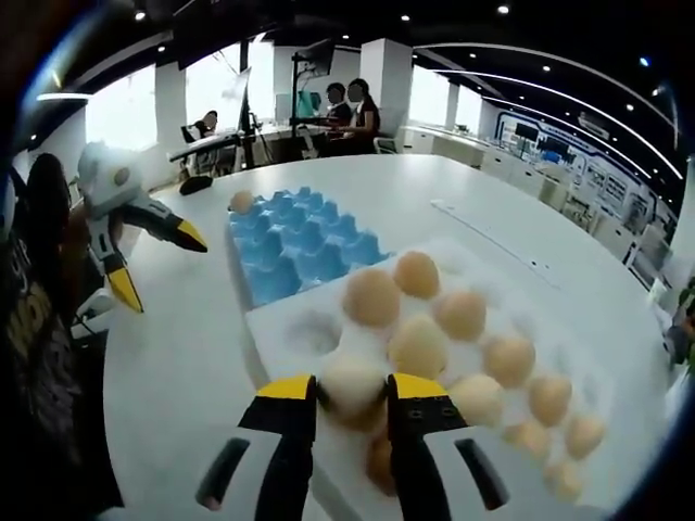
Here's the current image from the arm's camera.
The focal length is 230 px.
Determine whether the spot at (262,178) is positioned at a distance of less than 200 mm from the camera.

No.

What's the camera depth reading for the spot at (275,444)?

48 mm.

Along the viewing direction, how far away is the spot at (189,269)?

233 mm.

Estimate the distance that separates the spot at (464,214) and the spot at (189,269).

468 mm.

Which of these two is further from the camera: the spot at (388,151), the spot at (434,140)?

The spot at (434,140).

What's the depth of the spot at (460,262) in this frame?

222 mm.

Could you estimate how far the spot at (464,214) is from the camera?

405 mm.

